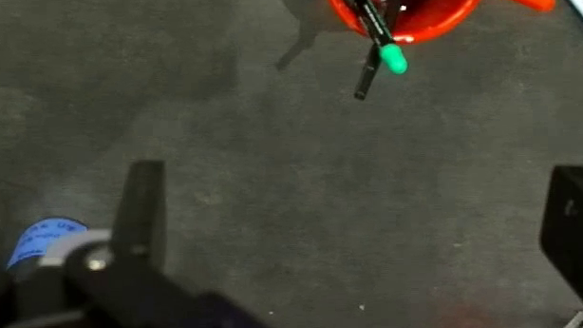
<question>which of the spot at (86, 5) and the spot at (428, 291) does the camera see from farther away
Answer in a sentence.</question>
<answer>Seen from the camera, of the spot at (86, 5) and the spot at (428, 291) the further one is the spot at (428, 291).</answer>
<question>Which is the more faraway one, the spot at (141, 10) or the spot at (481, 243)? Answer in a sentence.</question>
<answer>Of the spot at (141, 10) and the spot at (481, 243), the one sitting further away is the spot at (481, 243).</answer>
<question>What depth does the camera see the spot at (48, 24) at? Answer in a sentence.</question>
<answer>The distance between the lens and the spot at (48, 24) is 17.2 inches.</answer>
